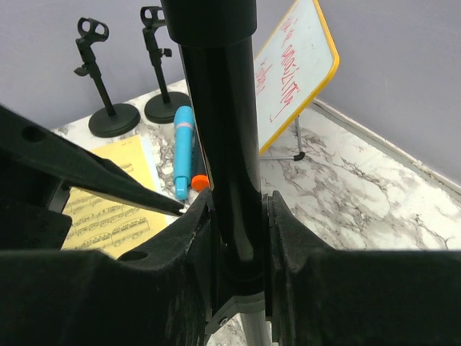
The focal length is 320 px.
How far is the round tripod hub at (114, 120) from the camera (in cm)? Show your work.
True size ~ 10.8 cm
Endpoints: (90, 129), (138, 112)
Apparent size = sqrt((138 - 90)**2 + (129 - 112)**2) = 51 px
Depth = focal length * true size / apparent size = 320 * 10.8 / 51 = 67.8 cm
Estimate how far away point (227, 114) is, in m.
0.086
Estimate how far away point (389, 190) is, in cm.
53.1
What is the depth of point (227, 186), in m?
0.102
